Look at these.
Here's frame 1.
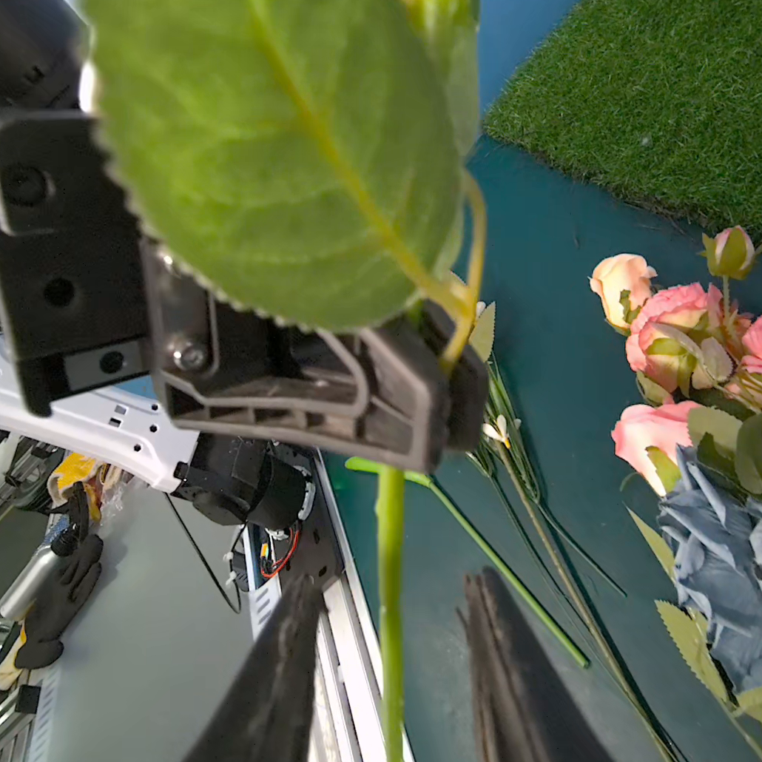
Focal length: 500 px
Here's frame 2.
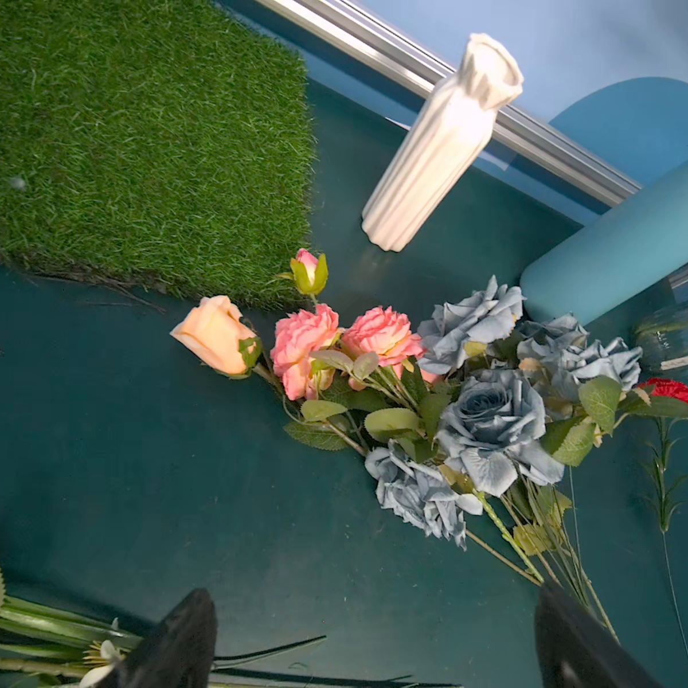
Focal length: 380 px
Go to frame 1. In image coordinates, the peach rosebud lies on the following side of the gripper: right.
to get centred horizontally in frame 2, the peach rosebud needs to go right.
